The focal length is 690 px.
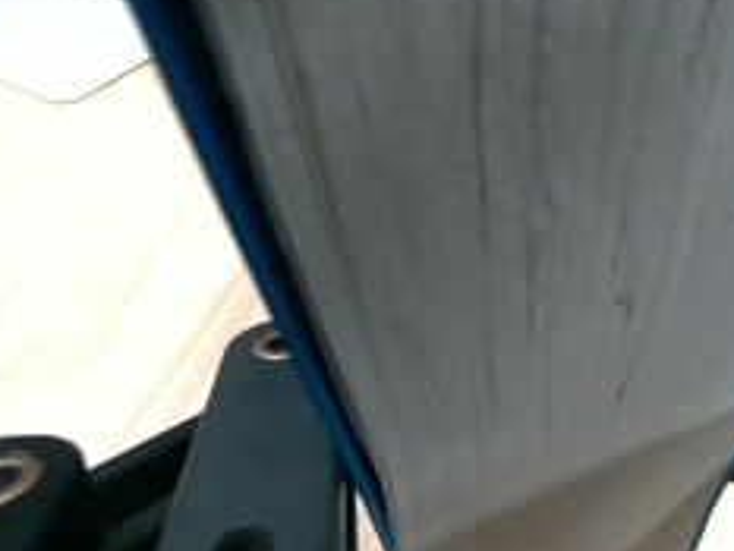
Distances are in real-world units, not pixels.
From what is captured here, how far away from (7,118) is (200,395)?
0.571ft

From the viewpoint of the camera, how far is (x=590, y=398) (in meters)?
0.06

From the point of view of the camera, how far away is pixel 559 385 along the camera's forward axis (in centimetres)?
5.9

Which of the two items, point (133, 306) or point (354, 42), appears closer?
point (354, 42)

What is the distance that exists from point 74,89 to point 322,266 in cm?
31.7

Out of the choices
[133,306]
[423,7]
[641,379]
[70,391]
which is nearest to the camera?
[423,7]

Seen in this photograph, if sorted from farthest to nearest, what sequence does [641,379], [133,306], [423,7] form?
[133,306] → [641,379] → [423,7]

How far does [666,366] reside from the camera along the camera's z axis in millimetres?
58

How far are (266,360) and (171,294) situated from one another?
0.568 feet

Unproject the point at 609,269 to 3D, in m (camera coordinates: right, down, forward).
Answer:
(0.018, 0.000, 0.050)

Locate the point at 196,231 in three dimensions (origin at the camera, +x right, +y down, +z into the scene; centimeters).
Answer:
(-6.0, -1.6, 26.4)

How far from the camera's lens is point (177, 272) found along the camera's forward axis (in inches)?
9.86

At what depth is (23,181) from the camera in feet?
0.94

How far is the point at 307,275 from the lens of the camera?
0.05 metres

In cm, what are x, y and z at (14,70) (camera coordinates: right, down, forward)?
(-15.7, -9.3, 33.8)

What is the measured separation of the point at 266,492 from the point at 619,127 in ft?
0.14

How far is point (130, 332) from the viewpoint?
0.23m

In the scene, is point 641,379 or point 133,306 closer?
point 641,379

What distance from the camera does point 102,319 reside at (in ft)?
0.78

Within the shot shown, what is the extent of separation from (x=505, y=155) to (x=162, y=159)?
27.0 cm

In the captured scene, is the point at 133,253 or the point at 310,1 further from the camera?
the point at 133,253

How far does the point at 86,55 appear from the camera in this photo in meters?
0.35

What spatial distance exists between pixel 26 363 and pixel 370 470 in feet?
0.62
